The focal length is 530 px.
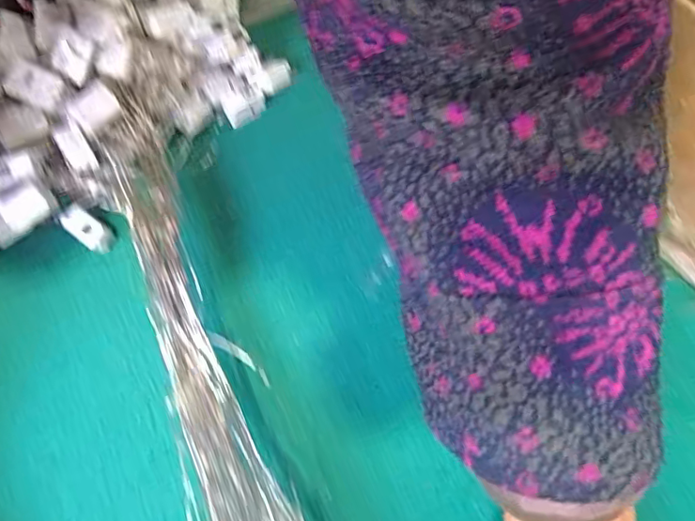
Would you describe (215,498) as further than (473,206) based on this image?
Yes

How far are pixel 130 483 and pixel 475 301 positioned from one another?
20.5 centimetres

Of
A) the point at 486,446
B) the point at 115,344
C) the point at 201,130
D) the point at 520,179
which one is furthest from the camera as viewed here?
the point at 201,130

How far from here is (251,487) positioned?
0.246 m

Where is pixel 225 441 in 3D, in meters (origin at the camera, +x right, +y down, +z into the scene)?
(-0.058, 0.086, 0.252)

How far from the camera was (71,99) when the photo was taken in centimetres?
29.1

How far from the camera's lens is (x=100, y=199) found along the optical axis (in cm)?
31.0

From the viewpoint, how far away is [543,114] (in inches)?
6.46

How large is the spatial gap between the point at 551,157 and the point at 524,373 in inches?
2.87

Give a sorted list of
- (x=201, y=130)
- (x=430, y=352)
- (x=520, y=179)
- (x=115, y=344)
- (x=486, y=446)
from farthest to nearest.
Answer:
1. (x=201, y=130)
2. (x=115, y=344)
3. (x=430, y=352)
4. (x=486, y=446)
5. (x=520, y=179)

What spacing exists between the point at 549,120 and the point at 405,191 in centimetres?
5.4

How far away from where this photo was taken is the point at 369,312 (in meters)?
0.309

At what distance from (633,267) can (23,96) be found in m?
0.310

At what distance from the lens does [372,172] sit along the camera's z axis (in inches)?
8.42

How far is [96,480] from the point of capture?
10.81 inches

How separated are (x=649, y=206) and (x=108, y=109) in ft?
0.903

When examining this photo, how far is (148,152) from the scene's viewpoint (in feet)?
1.050

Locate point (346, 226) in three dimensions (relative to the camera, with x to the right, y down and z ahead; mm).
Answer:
(-1, -22, 334)

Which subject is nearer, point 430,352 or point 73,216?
point 430,352

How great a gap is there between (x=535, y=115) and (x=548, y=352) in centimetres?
7.7

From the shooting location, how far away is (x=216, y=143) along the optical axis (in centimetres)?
35.4

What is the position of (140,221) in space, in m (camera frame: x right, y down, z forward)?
(-0.115, -0.022, 0.289)

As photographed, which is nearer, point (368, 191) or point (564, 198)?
point (564, 198)
